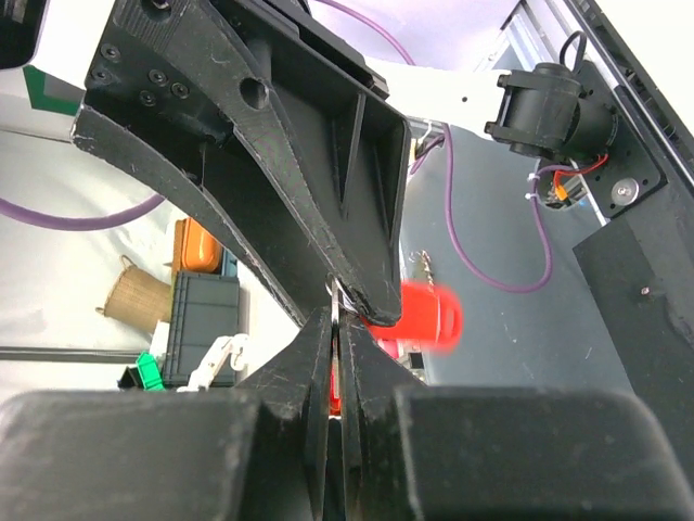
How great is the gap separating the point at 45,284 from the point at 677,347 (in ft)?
8.882

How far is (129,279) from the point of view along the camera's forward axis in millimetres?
2231

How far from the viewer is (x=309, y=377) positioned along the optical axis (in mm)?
84

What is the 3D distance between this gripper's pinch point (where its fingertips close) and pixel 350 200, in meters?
0.039

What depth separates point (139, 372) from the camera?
1977 millimetres

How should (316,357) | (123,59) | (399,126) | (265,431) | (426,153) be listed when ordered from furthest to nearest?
(426,153)
(399,126)
(123,59)
(316,357)
(265,431)

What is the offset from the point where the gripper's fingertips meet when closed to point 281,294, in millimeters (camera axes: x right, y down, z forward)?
(-19, -6, 2)

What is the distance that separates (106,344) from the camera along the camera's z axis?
2.244 metres

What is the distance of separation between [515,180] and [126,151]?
57.1 centimetres

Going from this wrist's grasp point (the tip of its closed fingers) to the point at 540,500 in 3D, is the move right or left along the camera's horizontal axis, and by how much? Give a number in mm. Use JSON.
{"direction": "right", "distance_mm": 16}

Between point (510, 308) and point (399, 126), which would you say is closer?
point (399, 126)

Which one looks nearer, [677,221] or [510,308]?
[677,221]

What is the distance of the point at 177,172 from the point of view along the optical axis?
0.151m

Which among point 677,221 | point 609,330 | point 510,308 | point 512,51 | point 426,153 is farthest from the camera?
point 426,153

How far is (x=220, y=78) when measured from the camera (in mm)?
123

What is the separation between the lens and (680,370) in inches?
15.16

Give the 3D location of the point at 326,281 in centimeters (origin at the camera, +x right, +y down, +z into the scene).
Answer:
(-0.7, 0.9, 16.2)

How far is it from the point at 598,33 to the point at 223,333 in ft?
6.689

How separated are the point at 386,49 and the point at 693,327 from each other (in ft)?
1.823

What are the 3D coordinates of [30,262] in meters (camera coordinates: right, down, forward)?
(-1.730, 0.017, 2.326)

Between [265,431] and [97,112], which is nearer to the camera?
[265,431]

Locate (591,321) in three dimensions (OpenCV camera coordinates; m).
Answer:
(0.278, 0.071, 0.476)

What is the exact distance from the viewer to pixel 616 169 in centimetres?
46.0

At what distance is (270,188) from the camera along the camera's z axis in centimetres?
16.6

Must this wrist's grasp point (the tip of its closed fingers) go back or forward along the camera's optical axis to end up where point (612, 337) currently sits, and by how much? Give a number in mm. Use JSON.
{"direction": "forward", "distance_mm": 300}

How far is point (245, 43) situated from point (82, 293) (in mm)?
2635

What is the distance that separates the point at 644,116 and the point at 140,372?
6.833 feet
